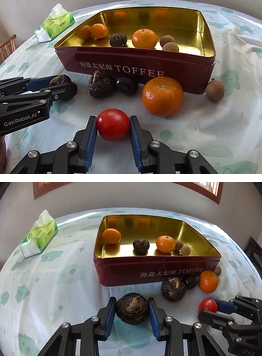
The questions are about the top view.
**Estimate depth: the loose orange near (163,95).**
10.8 cm

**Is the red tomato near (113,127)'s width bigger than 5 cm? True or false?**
False

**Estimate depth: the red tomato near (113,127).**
10.4 cm

